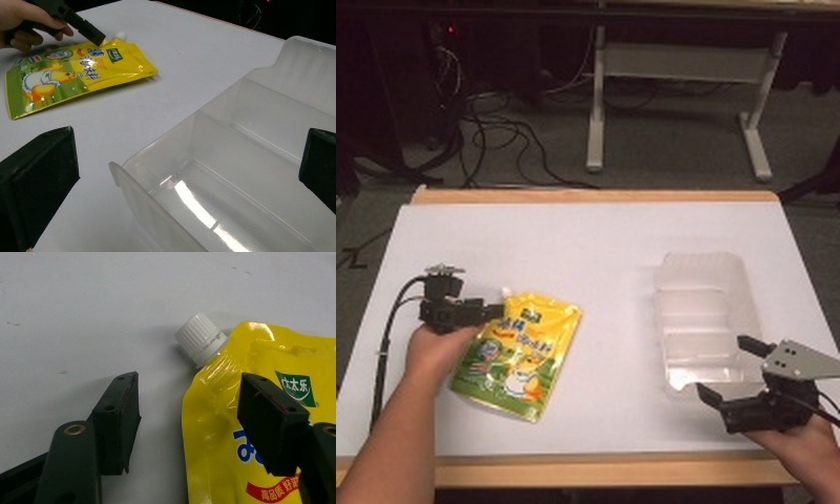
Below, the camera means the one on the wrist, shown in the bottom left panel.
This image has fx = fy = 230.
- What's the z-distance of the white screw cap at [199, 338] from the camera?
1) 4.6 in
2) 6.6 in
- 1) 4.6 in
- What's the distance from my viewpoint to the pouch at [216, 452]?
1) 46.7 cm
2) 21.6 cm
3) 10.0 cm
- 3) 10.0 cm
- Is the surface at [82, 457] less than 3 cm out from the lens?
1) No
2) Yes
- 1) No
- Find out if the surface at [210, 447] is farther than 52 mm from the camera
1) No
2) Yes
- 2) Yes
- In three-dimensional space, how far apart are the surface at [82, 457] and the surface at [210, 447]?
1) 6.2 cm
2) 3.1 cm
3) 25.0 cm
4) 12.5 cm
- 1) 6.2 cm
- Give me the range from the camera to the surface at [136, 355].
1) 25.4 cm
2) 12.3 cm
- 2) 12.3 cm
